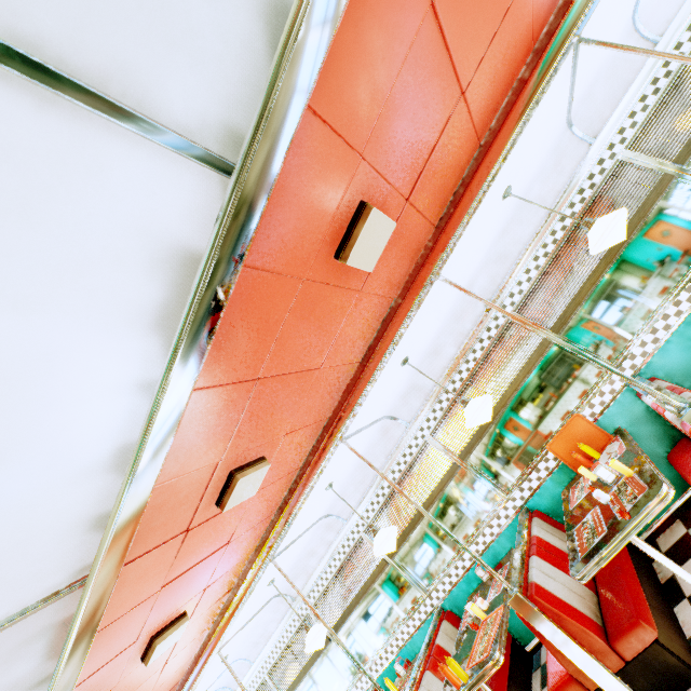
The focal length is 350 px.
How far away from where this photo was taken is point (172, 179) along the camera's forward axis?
976 millimetres

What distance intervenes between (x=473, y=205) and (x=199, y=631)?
5.45m

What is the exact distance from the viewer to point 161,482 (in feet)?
6.29

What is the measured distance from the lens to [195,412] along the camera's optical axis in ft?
5.95

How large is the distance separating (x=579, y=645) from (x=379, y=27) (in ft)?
13.8

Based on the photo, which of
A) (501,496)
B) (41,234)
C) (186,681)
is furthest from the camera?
(186,681)

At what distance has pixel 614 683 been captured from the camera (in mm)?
2582

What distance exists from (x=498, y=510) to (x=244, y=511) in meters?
3.26

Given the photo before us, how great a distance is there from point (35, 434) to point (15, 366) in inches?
11.0

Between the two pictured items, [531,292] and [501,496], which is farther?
[501,496]

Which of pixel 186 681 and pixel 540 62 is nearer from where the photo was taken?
pixel 540 62

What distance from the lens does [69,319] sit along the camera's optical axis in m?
0.97

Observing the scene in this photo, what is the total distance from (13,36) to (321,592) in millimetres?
7161

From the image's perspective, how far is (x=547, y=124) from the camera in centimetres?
325

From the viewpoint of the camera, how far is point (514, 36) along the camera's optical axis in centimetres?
215

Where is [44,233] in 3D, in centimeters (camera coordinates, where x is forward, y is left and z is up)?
(82, 72, 27)

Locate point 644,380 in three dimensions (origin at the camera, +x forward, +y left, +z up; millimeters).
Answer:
(3453, -2984, -351)

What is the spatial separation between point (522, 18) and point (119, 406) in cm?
304

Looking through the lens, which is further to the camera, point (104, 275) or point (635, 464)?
point (635, 464)

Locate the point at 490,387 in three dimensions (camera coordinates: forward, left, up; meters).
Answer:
(4.52, -1.90, -0.54)

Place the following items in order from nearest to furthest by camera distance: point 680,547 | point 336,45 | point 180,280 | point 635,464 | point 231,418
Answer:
point 180,280 → point 336,45 → point 231,418 → point 635,464 → point 680,547

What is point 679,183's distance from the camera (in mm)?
3545

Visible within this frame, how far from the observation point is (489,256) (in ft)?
13.7
